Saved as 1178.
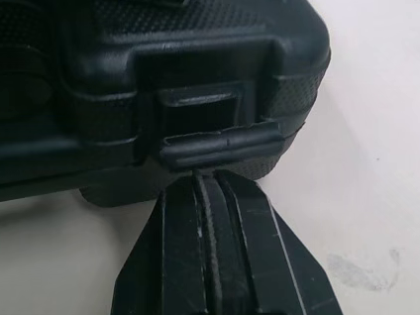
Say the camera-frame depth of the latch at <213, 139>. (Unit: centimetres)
8.3

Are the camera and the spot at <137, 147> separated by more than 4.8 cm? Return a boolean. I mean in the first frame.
true

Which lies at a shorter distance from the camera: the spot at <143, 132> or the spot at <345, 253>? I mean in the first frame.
spot at <143, 132>

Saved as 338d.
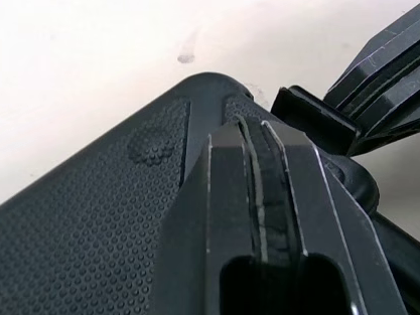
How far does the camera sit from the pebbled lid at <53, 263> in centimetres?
9.8

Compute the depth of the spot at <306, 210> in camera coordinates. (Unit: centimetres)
6.1

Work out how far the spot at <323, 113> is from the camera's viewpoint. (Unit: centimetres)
11.4

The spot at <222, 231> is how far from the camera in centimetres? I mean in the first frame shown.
6.7

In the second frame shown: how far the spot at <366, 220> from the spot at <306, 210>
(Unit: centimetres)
1.1

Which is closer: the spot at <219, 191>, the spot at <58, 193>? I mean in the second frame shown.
spot at <219, 191>

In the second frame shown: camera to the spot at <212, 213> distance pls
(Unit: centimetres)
6.1

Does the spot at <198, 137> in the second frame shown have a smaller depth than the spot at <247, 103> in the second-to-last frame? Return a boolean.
false

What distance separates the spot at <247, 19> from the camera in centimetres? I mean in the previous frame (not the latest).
8.2

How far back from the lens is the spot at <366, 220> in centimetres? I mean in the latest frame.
6.3

